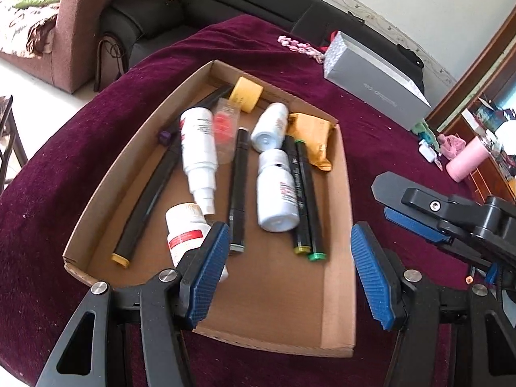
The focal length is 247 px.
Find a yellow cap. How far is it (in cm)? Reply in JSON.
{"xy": [247, 94], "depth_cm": 28.7}
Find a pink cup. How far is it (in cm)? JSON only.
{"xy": [468, 160], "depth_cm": 55.8}
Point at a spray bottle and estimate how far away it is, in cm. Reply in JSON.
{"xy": [199, 154], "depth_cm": 19.0}
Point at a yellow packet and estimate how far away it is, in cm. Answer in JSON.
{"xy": [315, 138], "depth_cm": 30.5}
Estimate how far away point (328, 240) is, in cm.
23.7
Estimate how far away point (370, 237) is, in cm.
9.8
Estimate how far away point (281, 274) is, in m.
0.191
